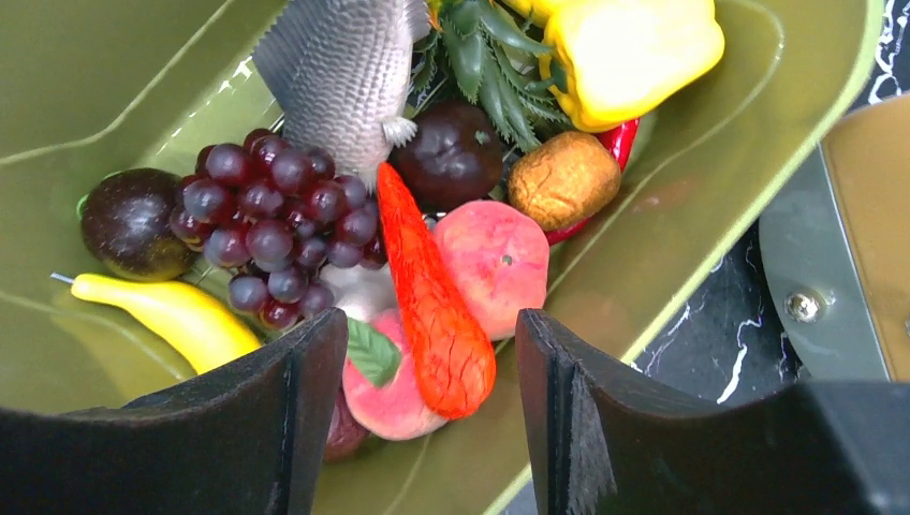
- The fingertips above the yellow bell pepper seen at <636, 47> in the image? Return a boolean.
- False.
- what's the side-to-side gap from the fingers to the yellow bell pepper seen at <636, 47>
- Measured sideways from the fingers, the position of the yellow bell pepper seen at <636, 47> is 10.5 cm right.
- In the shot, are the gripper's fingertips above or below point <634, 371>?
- The gripper's fingertips appear above point <634, 371> in the shot.
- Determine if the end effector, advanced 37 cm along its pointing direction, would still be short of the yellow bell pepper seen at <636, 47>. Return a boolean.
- false
